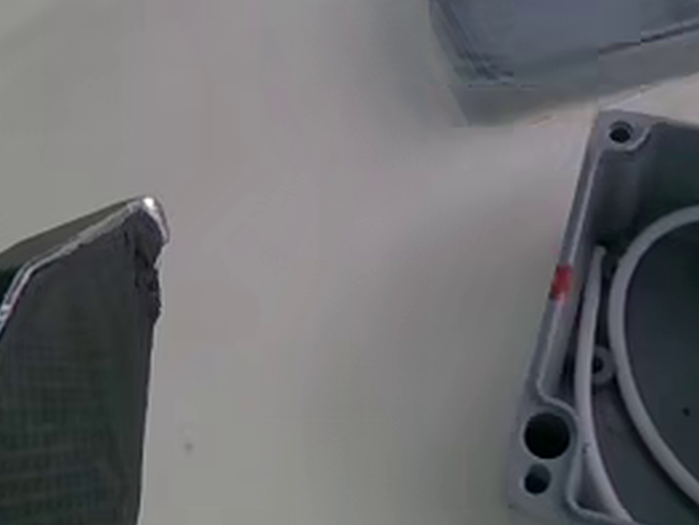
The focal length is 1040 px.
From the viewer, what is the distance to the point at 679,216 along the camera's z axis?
0.199 m

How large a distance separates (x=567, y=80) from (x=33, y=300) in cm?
17.9

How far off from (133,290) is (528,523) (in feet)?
0.346

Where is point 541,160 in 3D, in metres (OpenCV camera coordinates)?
(0.043, -0.023, 0.231)

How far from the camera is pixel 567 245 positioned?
7.17 inches

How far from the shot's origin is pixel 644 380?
0.200 metres

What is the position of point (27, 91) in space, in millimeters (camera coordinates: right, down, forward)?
(-78, -42, 254)

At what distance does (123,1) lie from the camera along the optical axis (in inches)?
10.35

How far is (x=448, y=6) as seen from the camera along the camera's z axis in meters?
0.245

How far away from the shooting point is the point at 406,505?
0.201 metres

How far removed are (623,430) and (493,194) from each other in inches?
2.43

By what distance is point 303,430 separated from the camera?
209mm

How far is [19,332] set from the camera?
0.077 meters

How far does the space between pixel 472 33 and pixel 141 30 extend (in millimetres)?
83

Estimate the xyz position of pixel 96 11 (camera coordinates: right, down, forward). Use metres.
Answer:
(-0.064, -0.064, 0.263)

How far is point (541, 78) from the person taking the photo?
0.772ft

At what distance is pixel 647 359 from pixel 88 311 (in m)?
0.139

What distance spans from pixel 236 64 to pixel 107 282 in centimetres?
16.4
